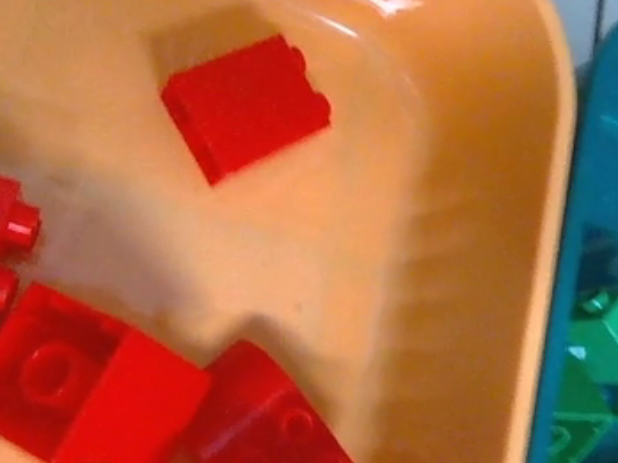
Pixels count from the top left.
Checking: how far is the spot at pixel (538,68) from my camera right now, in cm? The camera is 19.4 cm from the spot at pixel (538,68).
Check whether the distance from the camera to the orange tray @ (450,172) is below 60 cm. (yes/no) yes
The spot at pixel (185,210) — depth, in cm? Its depth is about 21.0 cm.
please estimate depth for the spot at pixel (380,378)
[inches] Looks like 8.6 in.
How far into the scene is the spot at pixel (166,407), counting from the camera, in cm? The depth is 16.5 cm.
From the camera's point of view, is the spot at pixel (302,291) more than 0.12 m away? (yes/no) yes
